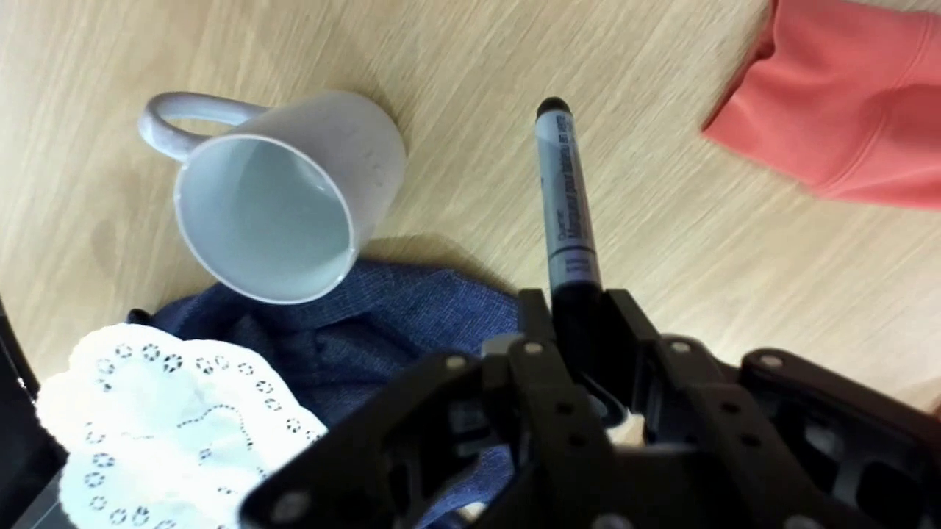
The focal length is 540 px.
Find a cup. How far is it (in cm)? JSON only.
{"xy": [289, 182], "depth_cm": 34.4}
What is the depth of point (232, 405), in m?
0.376
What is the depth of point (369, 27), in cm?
32.9
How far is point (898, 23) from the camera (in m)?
0.287
